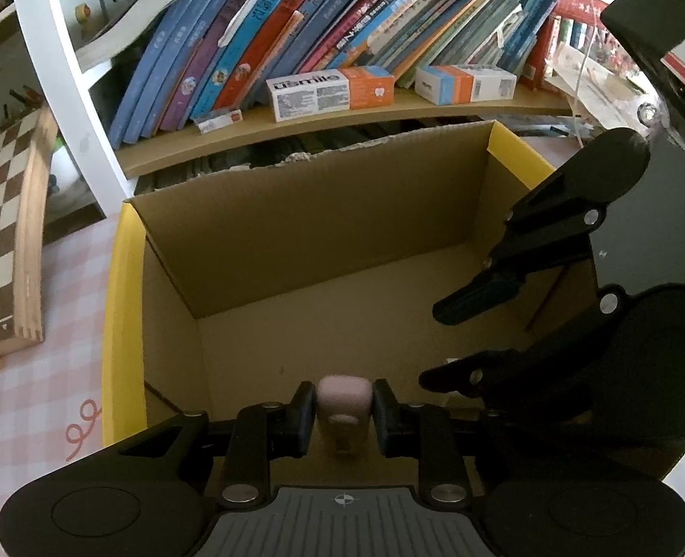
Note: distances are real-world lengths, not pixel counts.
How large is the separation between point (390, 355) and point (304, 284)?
0.272ft

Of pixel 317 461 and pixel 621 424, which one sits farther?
pixel 317 461

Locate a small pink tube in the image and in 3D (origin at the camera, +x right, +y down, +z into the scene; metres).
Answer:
[344, 394], at (0.001, 0.044, 0.130)

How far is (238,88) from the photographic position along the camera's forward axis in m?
0.375

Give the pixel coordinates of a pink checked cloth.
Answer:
[35,403]

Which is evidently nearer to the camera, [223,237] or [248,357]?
[223,237]

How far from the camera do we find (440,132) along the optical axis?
0.657 feet

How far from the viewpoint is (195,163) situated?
16.67 inches

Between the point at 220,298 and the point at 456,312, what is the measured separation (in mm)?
160

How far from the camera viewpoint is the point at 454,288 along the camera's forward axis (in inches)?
10.38

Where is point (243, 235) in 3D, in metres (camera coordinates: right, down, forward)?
(-0.060, -0.027, 0.208)

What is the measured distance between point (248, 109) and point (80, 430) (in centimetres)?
38.4

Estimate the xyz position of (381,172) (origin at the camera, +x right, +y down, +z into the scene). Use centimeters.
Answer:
(2.3, -6.4, 20.8)

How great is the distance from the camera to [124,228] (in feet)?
0.502

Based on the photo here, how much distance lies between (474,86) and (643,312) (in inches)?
16.49

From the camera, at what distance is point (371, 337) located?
0.240 meters

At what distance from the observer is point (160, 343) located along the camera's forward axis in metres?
0.159

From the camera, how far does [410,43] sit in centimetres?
38.5

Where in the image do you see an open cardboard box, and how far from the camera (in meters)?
[123, 308], 0.129 meters

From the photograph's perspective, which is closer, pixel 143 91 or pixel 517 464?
pixel 517 464
